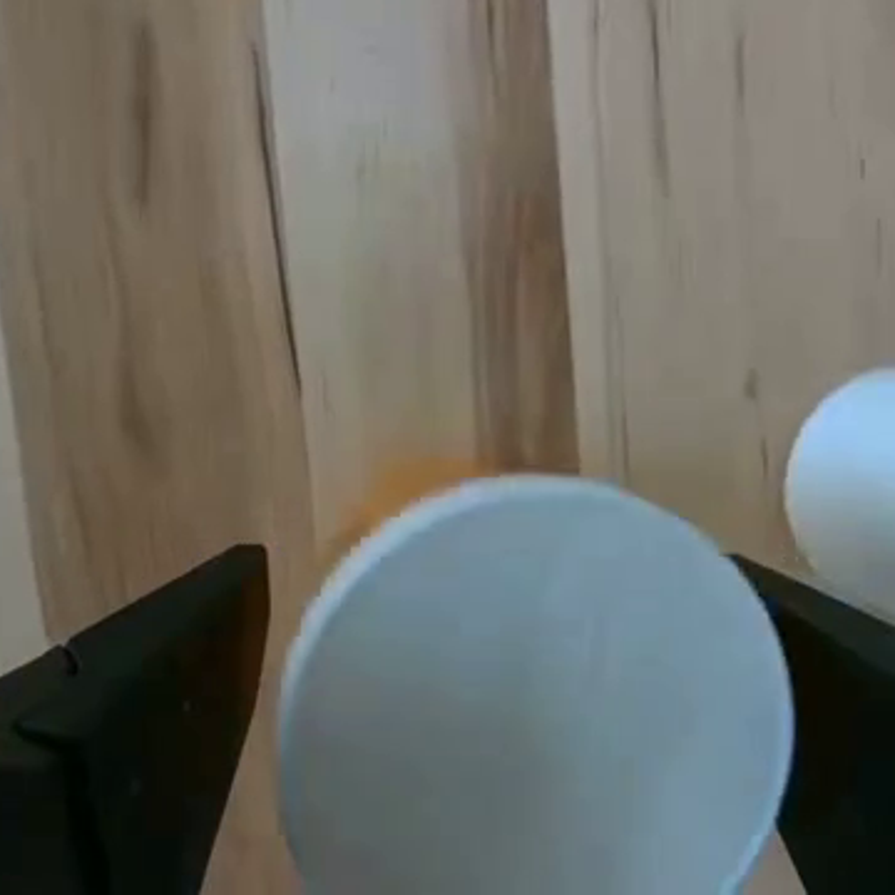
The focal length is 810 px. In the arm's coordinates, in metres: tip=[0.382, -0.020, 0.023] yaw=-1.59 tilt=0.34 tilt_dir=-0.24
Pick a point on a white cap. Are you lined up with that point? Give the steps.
White cap: at (533, 677)
Spot straight below the gripper: (500, 594)
Error right in the picture: about -0.004 m
Error up in the picture: about 0.001 m
Picture right, in the arm's axes = (cos(yaw), sin(yaw)) = (cos(-1.59), sin(-1.59)) = (-0.019, -1.000)
Picture up, in the arm's axes = (-sin(yaw), cos(yaw)) = (1.000, -0.019)
Move = error right * picture right + error up * picture up = -0.004 * (-0.019, -1.000) + 0.001 * (1.000, -0.019) = (0.001, 0.004) m
Target = tip + move = (0.382, -0.020) + (0.001, 0.004) = (0.383, -0.016) m
Length of the move = sqrt(0.001^2 + 0.004^2) = 0.004 m
Lined up (within 0.02 m)? 0.004 < 0.02, so yes
